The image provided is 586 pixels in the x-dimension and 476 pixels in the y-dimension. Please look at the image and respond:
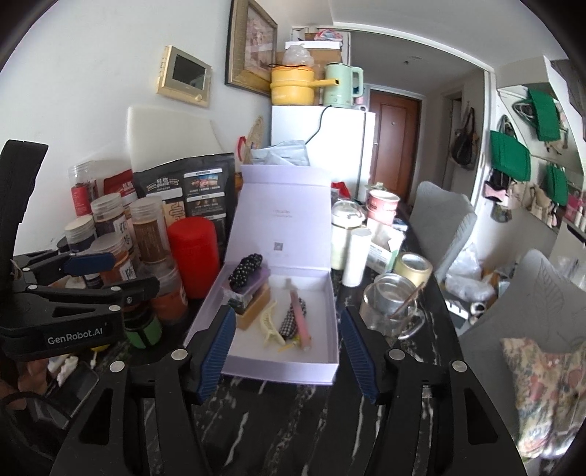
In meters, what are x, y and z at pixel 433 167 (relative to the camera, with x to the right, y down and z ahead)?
(2.077, -1.184, 2.594)

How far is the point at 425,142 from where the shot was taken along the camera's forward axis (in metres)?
2.81

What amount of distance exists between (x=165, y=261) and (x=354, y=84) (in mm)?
1144

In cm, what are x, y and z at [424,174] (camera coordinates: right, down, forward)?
(212.8, -118.5, 291.4)

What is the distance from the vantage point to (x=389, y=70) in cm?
198.3

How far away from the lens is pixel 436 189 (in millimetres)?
754

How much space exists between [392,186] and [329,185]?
11.971 feet

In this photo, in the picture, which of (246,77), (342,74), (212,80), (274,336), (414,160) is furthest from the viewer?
(414,160)

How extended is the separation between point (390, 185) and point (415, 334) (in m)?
3.81

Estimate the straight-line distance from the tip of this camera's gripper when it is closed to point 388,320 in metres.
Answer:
0.21

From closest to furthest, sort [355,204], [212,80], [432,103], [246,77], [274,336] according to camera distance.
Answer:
[274,336]
[355,204]
[212,80]
[246,77]
[432,103]

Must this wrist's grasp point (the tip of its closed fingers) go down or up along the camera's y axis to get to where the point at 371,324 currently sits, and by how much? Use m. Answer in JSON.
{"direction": "down", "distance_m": 0.070}

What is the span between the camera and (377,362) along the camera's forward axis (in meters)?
0.08

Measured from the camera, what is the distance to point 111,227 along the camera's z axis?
278 mm

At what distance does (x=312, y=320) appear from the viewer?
411 millimetres

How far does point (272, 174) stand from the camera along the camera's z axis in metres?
0.53

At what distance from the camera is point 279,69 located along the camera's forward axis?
81.8 centimetres

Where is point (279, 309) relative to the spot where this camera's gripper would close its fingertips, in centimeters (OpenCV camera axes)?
(-1.8, 8.1, 30.2)

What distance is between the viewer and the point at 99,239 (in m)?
0.26

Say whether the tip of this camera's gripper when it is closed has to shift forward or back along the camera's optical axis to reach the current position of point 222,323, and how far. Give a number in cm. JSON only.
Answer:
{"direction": "back", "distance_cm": 2.6}

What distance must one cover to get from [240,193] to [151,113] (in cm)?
33.1

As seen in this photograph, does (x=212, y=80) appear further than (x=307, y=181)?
Yes

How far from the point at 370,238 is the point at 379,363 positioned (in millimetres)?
407

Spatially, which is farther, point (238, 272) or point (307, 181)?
point (307, 181)

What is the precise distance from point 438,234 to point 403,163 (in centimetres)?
340.4

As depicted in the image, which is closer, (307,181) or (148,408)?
(148,408)

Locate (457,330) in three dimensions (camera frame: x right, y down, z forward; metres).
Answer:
(1.173, 0.559, 1.160)
